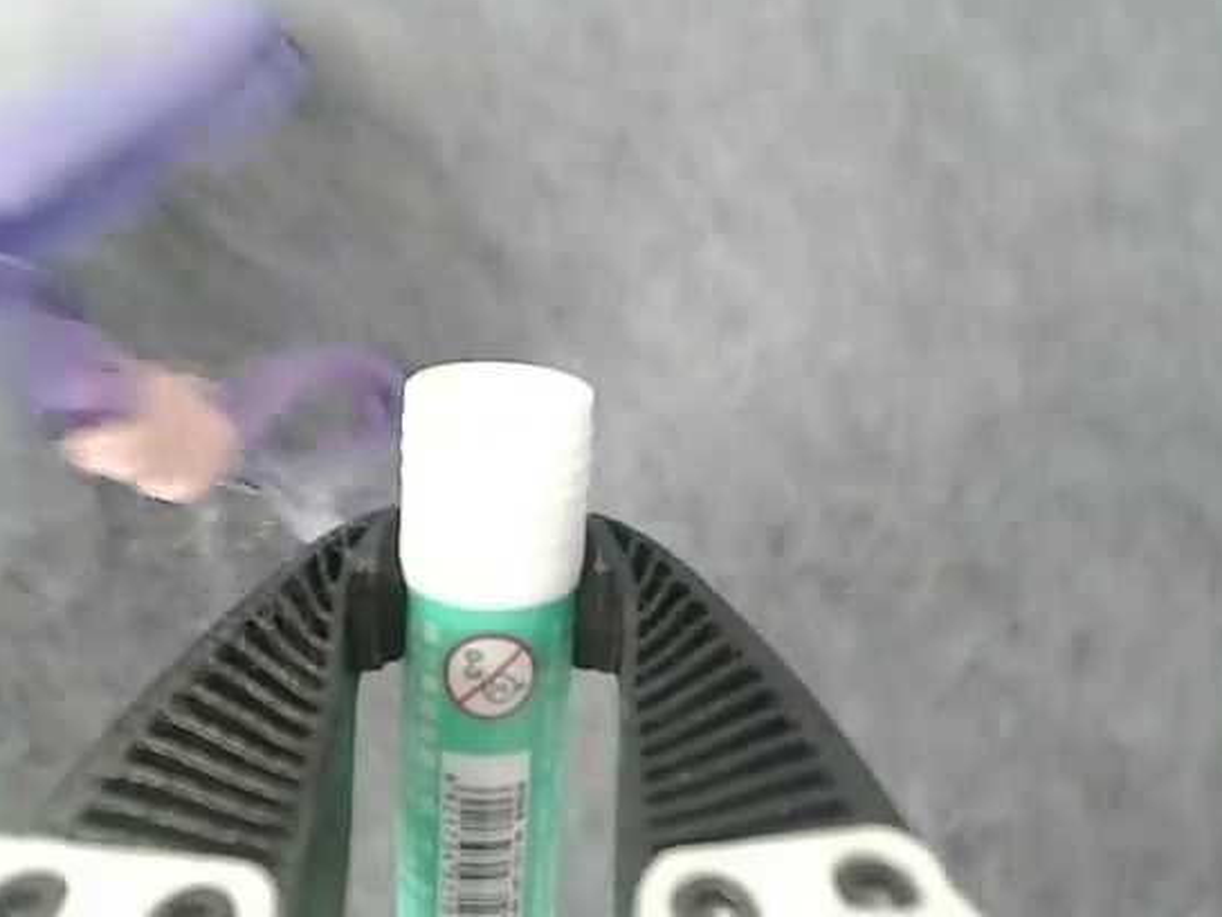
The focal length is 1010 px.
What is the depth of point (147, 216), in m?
0.265
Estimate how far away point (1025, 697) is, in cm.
24.5
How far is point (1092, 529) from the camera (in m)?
0.255
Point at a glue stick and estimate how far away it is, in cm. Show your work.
Location: (497, 493)
Endpoints: (406, 638), (570, 642)
Apparent size = √((570 − 406)² + (642 − 638)²) = 164 px
Physical size ≈ 1.9 cm
Depth = focal length × physical size / apparent size = 1010 × 1.9 / 164 = 11.7 cm
